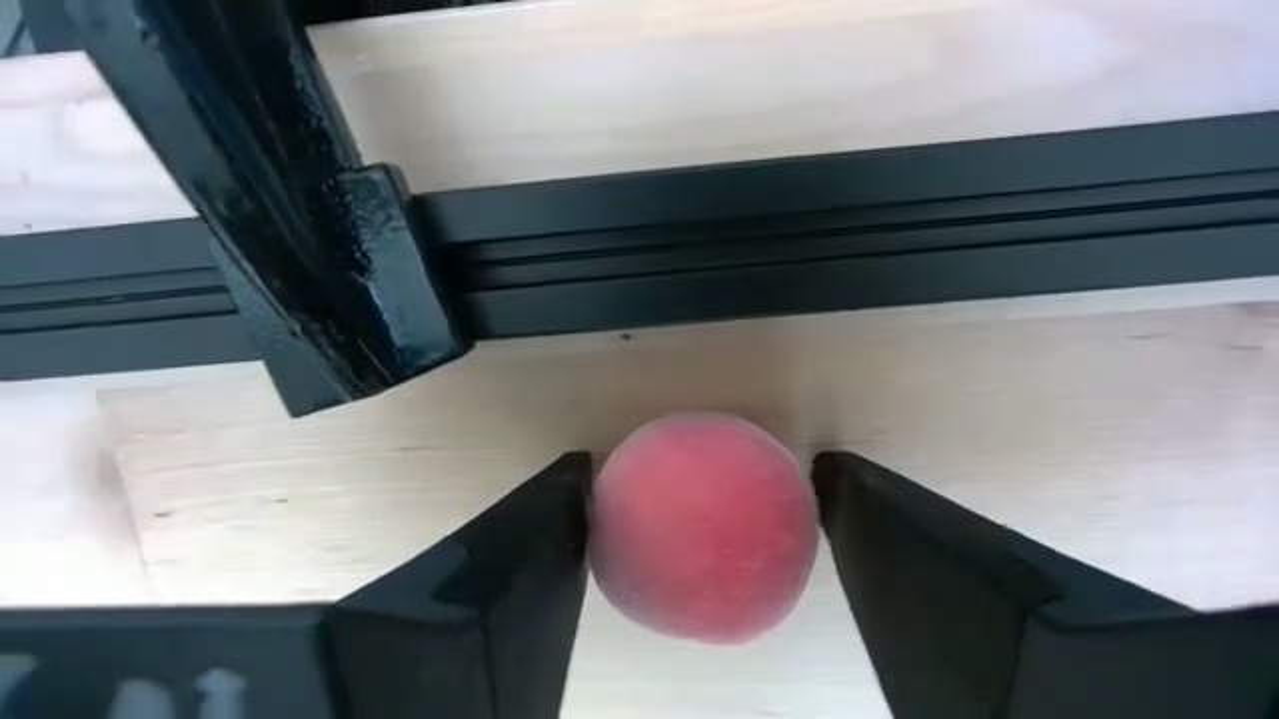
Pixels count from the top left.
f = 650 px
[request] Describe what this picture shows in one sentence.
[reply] Two black gripper jaws are on either side of a round pinkish-red object above a pale wooden surface, with a long black rail and a glossy black angled part beyond it.
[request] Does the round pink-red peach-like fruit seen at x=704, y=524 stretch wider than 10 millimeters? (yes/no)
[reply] yes
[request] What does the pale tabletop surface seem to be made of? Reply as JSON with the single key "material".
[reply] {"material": "wood"}
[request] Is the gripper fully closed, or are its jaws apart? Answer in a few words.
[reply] Partly open, jaws apart
